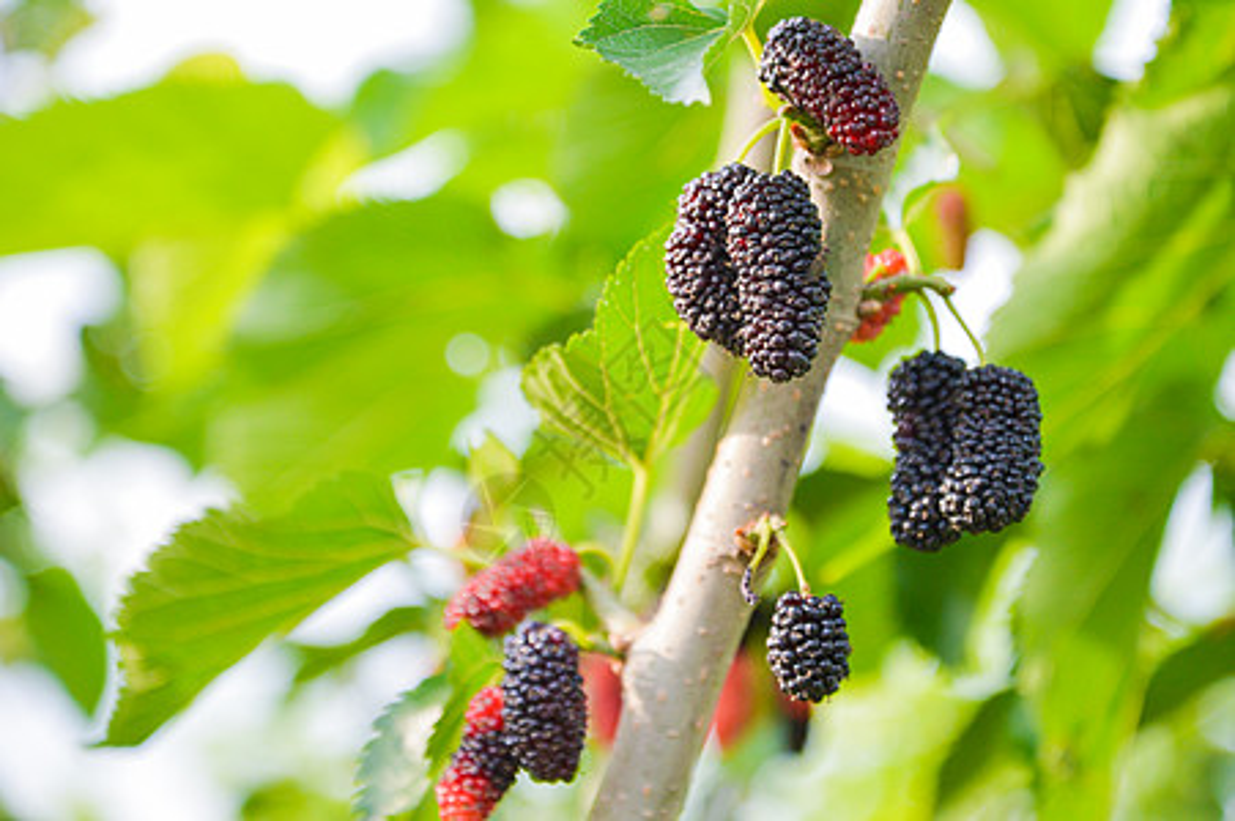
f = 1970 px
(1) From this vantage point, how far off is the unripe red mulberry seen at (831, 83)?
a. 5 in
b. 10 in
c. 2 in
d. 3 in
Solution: b.
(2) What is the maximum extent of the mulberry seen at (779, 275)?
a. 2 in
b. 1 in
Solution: b.
